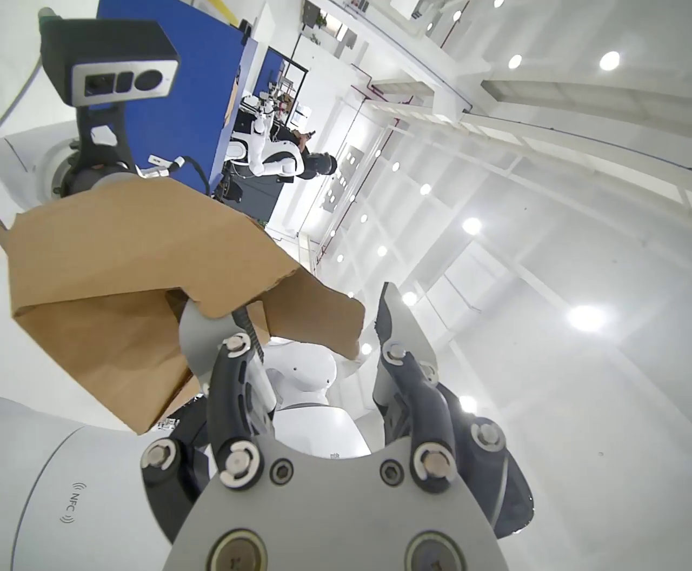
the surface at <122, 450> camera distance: 0.29 meters
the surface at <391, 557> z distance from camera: 0.05 meters
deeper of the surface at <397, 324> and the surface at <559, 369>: the surface at <559, 369>
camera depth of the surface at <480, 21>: 4.90 meters
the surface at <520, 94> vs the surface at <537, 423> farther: the surface at <520, 94>
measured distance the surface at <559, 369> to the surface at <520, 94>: 4.98 meters
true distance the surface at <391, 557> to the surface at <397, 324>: 0.07 meters
